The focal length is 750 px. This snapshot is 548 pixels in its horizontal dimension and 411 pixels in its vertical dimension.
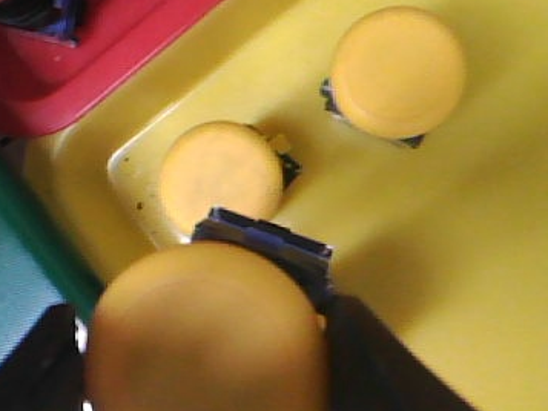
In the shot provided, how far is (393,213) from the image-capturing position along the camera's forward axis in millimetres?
298

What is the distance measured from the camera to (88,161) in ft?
0.960

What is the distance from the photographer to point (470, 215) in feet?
0.972

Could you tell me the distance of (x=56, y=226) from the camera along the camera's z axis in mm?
251

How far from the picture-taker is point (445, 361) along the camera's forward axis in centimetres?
29.8

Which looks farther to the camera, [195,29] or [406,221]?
[406,221]

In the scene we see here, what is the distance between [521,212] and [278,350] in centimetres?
21.0

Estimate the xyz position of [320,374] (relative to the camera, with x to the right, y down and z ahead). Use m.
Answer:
(0.006, 0.024, 0.110)

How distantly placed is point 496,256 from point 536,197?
2.7 centimetres

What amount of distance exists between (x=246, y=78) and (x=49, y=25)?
8.0cm

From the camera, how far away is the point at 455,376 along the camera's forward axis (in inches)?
11.73

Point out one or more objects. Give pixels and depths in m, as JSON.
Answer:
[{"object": "yellow tray", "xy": [542, 112], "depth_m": 0.293}, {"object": "yellow button", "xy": [204, 368], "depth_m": 0.106}]

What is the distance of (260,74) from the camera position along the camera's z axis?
0.301m

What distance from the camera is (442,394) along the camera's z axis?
0.089m

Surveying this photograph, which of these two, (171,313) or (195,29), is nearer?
(171,313)

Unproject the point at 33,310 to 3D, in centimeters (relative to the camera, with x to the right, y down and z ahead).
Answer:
(-7.8, 3.4, 24.2)

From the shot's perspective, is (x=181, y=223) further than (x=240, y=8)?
No

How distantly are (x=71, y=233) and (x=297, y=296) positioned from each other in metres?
0.173
